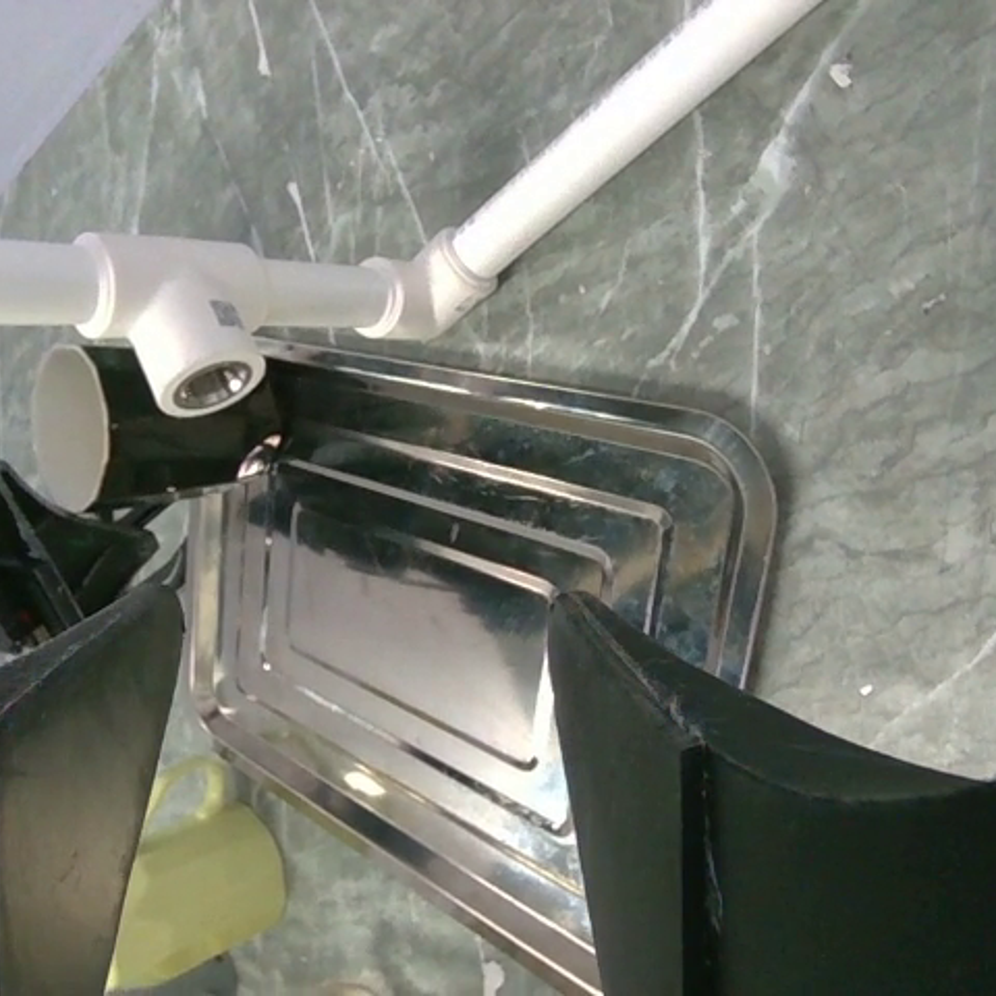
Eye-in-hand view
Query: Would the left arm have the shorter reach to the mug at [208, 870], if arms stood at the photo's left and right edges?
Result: Yes.
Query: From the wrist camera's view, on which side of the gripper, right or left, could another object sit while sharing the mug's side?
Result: Left.
